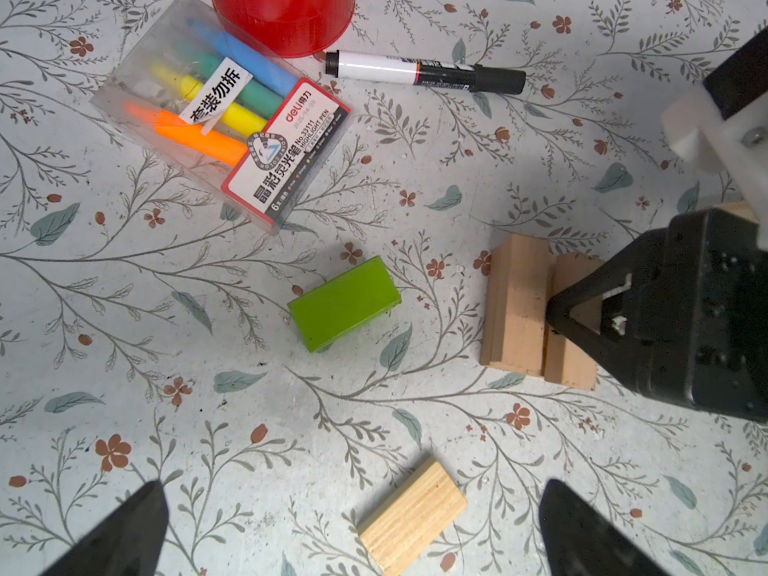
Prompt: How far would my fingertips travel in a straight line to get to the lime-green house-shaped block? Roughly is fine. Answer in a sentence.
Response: Distance is 13 centimetres.

